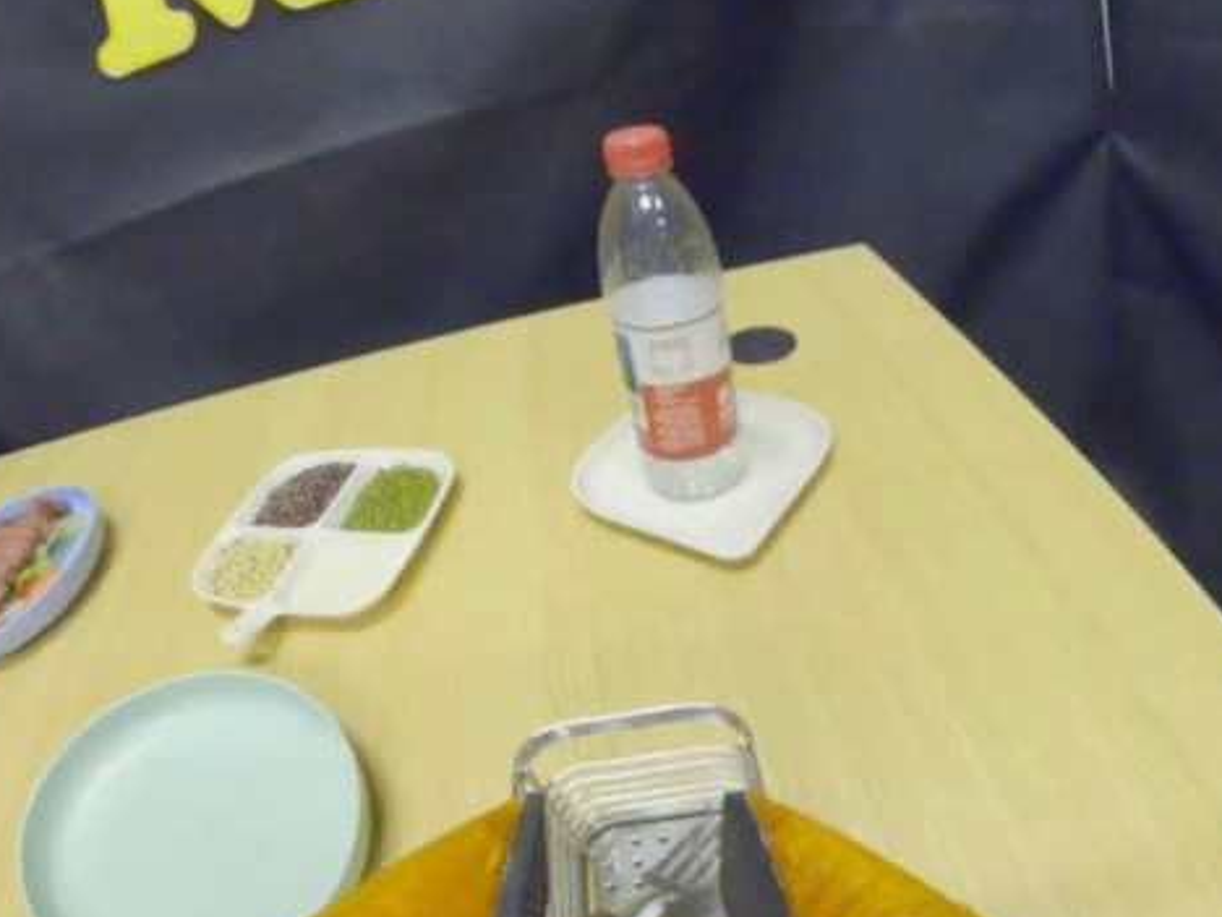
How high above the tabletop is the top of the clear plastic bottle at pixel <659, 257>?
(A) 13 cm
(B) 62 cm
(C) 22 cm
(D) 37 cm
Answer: (C)
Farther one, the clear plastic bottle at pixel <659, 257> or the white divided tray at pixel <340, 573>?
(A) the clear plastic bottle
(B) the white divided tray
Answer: (B)
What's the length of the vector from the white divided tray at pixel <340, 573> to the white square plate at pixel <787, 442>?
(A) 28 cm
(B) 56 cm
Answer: (A)
